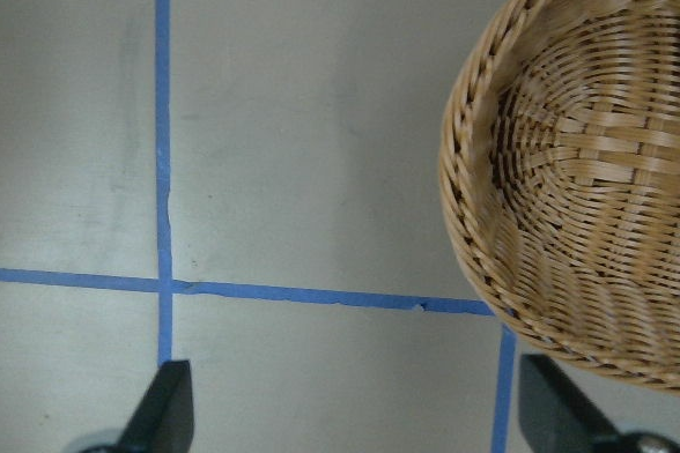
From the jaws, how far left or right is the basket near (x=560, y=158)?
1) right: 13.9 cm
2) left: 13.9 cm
1

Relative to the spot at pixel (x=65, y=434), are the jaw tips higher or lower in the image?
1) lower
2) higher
2

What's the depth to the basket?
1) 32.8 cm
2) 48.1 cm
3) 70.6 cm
1

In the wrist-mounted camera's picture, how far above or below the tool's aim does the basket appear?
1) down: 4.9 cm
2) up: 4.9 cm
2

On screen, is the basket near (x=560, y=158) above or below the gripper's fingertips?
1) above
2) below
1

